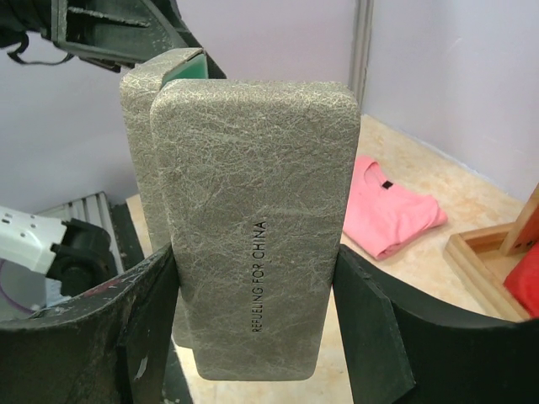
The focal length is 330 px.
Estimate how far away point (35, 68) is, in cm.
58.3
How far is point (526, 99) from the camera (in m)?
0.594
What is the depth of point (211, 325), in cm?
14.5
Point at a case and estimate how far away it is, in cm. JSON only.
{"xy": [253, 219], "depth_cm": 11.6}
